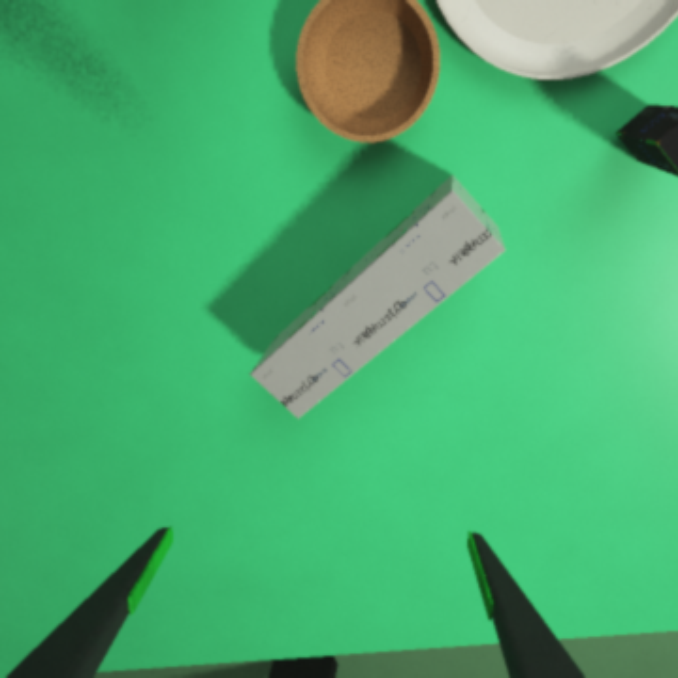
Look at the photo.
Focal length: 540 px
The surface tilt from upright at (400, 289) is 90°.
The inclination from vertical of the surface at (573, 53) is 69°.
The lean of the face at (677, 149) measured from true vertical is 89°.
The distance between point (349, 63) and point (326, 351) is 18 centimetres.
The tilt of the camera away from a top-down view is 27°.
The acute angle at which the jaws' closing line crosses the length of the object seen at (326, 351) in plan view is 46°.
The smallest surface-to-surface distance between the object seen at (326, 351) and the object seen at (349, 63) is 4 centimetres.
